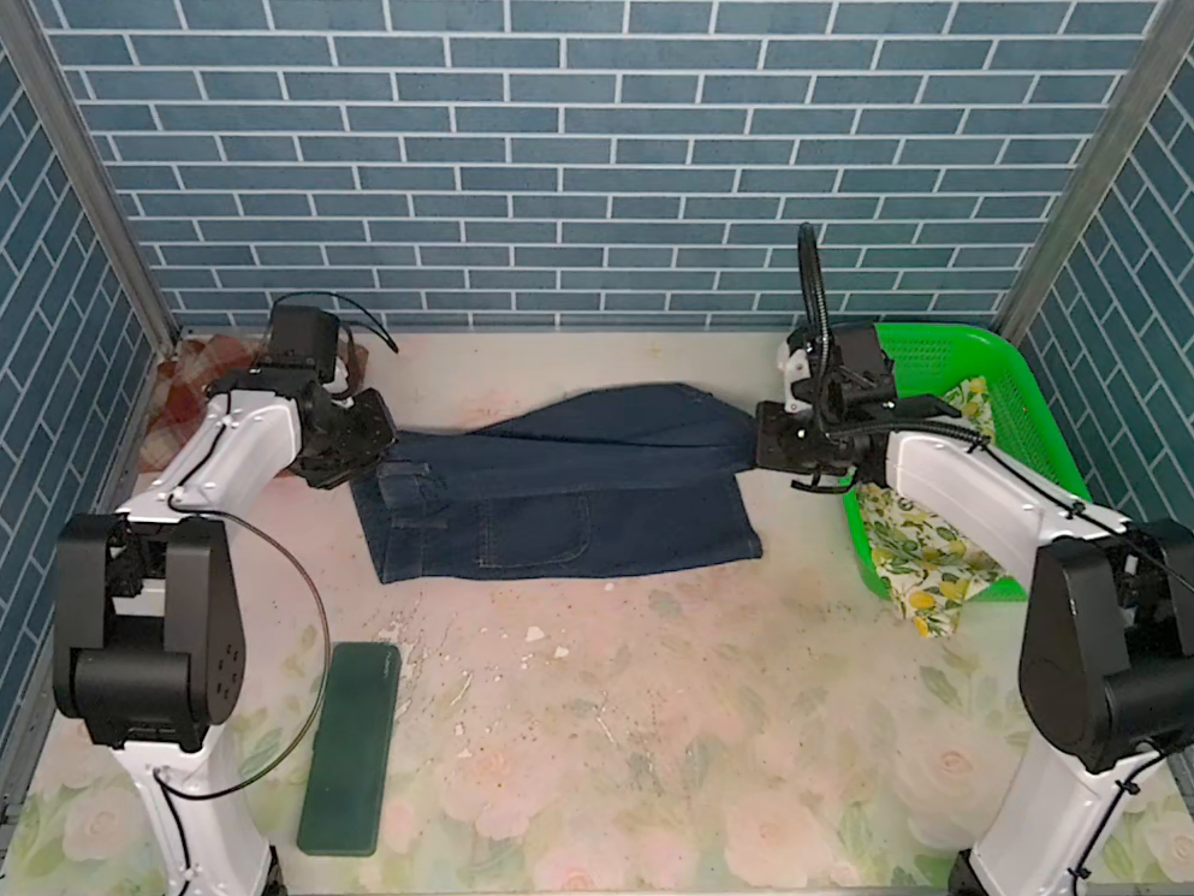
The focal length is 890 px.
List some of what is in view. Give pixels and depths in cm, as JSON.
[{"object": "dark green rectangular board", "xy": [349, 751], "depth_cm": 85.1}]
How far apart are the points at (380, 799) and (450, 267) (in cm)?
66.5
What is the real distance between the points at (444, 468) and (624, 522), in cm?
22.5
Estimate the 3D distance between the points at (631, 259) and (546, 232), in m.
0.123
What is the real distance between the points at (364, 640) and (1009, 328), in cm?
97.4
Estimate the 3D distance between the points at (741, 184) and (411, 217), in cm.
41.6
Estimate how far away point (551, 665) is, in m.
0.931
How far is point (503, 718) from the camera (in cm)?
89.0
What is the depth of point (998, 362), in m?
1.103
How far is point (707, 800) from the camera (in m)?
0.843
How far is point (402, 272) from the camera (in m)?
1.204
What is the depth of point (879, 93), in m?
1.002
